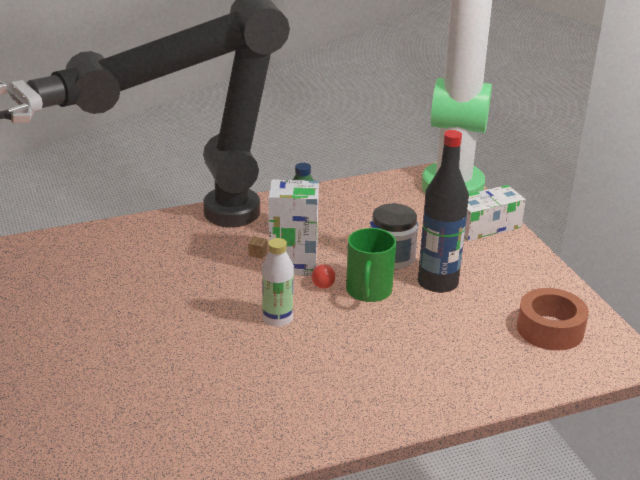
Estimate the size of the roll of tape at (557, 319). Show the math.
Actual span: about 11.1 cm
Opposite edges: (519, 312), (585, 325)
Span in pixels = sqrt((585 - 519)^2 + (325 - 312)^2) = 67 px
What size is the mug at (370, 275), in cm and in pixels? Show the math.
Actual span: about 13.2 cm
Opposite edges: (369, 301), (372, 228)
Span in pixels = sqrt((372 - 369)^2 + (301 - 228)^2) = 73 px
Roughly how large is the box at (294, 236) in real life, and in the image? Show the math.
Actual span: about 17.5 cm
Opposite edges: (294, 180), (294, 274)
Span in pixels = 274 - 180 = 94 px
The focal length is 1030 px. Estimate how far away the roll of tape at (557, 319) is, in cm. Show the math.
Distance from the camera = focal length * actual span / span in pixels = 1030 * 11.1 / 67 = 170.6 cm
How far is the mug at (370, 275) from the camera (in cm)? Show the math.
Distance from the camera = focal length * actual span / span in pixels = 1030 * 13.2 / 73 = 186.2 cm
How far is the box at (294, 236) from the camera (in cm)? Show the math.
Distance from the camera = focal length * actual span / span in pixels = 1030 * 17.5 / 94 = 191.8 cm
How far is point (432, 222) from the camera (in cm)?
179.0
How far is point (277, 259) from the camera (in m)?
1.703
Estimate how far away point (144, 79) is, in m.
1.893
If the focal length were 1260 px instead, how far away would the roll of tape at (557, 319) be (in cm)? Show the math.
Distance from the camera = focal length * actual span / span in pixels = 1260 * 11.1 / 67 = 208.7 cm
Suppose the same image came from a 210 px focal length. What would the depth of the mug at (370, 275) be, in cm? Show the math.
Distance from the camera = focal length * actual span / span in pixels = 210 * 13.2 / 73 = 38.0 cm
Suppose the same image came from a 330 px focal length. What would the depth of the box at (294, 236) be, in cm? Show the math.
Distance from the camera = focal length * actual span / span in pixels = 330 * 17.5 / 94 = 61.4 cm
